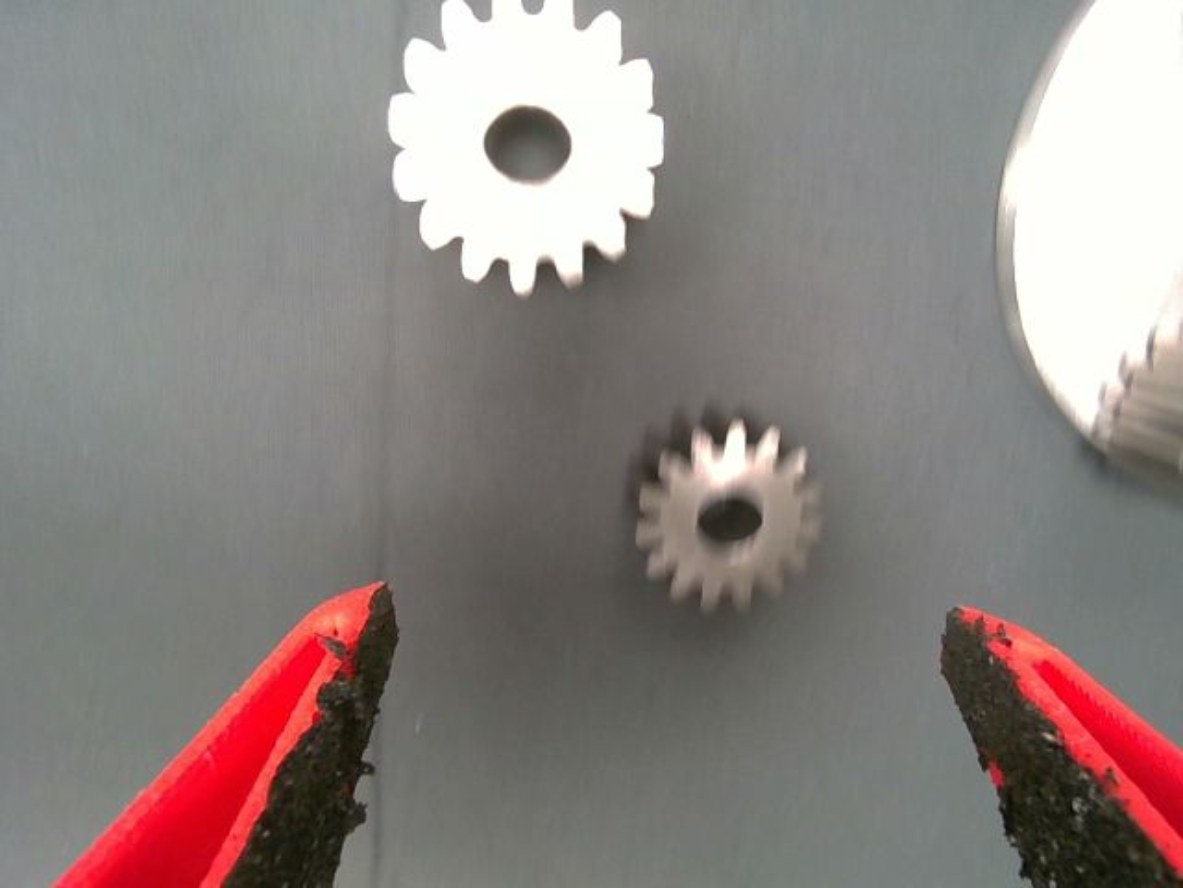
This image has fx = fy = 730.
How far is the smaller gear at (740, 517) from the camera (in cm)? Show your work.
Physical span ≈ 4.2 cm
Edges: (640, 517), (819, 517)
Span in pixels = 819 - 640 = 179 px
Distance from the camera = focal length × physical span / span in pixels = 730 × 4.2 / 179 = 17.1 cm
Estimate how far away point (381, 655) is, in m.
0.089
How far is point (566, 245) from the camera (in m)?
0.137
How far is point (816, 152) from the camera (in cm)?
16.8
